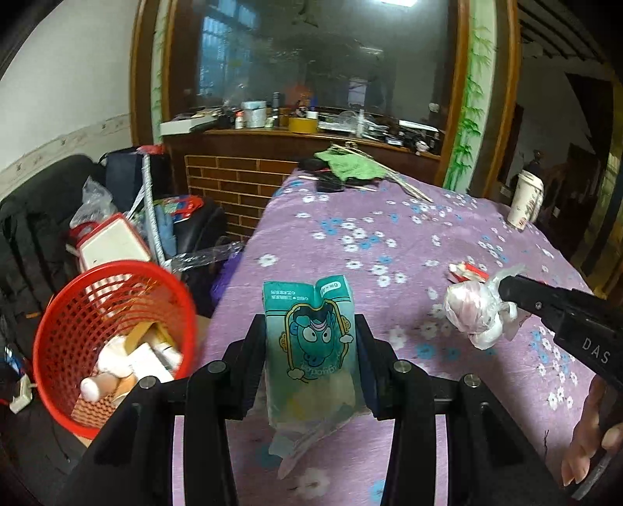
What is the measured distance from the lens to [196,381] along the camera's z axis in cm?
6.7

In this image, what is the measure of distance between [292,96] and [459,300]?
3.369ft

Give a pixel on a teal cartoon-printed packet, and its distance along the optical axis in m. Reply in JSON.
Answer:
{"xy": [312, 350], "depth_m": 0.105}

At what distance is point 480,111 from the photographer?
70.9 cm

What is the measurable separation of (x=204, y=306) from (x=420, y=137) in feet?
3.345

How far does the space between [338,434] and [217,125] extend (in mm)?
1055

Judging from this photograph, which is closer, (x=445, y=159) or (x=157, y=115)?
(x=445, y=159)

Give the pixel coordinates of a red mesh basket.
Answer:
(58, 323)

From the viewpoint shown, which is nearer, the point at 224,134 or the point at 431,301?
the point at 431,301

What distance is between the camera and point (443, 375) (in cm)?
19.6

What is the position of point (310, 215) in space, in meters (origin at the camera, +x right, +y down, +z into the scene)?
(0.002, -0.078, 0.419)

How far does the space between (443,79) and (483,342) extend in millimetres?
1062

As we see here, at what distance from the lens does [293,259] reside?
32.1 cm

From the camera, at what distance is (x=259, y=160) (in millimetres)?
850

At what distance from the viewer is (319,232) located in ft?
1.248

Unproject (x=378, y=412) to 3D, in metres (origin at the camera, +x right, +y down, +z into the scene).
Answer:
(0.023, 0.051, 0.065)

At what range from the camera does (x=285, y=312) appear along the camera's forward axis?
11.5 cm

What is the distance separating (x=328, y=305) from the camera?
0.117 metres

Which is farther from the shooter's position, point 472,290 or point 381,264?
point 381,264

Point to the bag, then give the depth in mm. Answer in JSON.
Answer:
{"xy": [473, 311], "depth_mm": 110}
